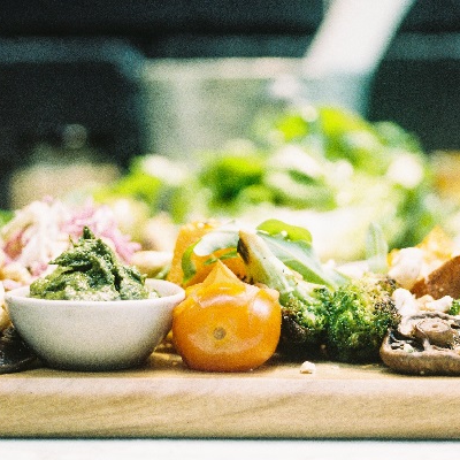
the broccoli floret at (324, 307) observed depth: 50cm
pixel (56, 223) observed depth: 57cm
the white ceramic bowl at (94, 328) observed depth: 47cm
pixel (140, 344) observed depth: 48cm
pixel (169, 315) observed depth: 48cm
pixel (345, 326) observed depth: 49cm
